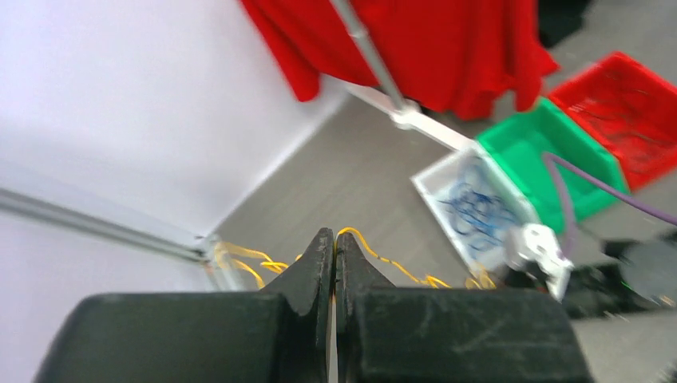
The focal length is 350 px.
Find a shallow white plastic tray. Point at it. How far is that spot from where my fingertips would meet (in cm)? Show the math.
Where the fingertips would meet: pixel (332, 234), depth ≈ 14.9 cm
Shallow white plastic tray: pixel (469, 167), depth ≈ 59.9 cm
Ahead = object depth - fingertip depth = 59.9 - 14.9 = 45.0 cm
Right of the fingertips ≈ 22.9 cm
Down from the fingertips ≈ -6.2 cm
Distance = sqrt(ahead^2 + right^2 + down^2) = sqrt(45.0^2 + 22.9^2 + (-6.2)^2) = 50.9 cm
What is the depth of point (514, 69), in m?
0.454
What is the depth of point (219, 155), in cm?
72.9
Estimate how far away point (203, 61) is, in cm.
59.6
